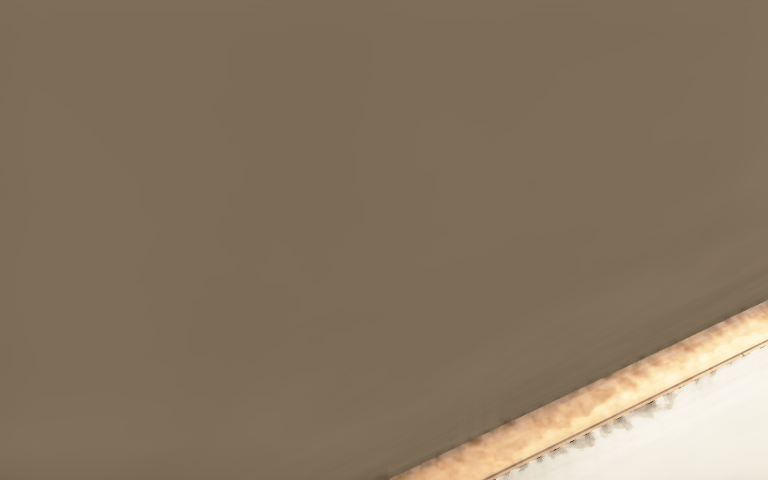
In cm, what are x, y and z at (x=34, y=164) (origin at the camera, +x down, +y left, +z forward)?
(-1.6, 7.2, 7.3)

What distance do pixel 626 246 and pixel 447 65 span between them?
0.230 m

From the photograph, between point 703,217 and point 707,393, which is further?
point 707,393

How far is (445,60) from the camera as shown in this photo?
9.0 cm

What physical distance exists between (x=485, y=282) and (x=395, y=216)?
101 mm

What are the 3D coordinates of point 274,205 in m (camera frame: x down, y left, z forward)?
(-0.010, 0.032, 0.105)

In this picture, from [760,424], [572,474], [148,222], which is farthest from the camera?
[572,474]

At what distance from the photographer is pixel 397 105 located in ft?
0.310

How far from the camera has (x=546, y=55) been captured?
0.100m

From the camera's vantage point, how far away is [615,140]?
14.5cm

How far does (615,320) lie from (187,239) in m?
0.521

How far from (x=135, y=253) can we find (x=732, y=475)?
0.244 m

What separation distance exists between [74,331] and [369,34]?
127 millimetres

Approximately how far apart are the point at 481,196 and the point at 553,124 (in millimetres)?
35

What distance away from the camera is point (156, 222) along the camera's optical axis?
0.310 feet

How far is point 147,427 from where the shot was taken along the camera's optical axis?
18.8cm

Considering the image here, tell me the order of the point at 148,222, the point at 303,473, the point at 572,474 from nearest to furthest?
the point at 148,222
the point at 572,474
the point at 303,473

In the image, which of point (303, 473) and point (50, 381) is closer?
point (50, 381)

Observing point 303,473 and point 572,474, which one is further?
point 303,473

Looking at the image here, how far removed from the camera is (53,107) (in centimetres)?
6.7

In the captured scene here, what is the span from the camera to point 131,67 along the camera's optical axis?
2.63 inches

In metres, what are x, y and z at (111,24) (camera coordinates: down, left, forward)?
(-0.037, 0.047, 0.061)

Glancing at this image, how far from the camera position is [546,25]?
93mm
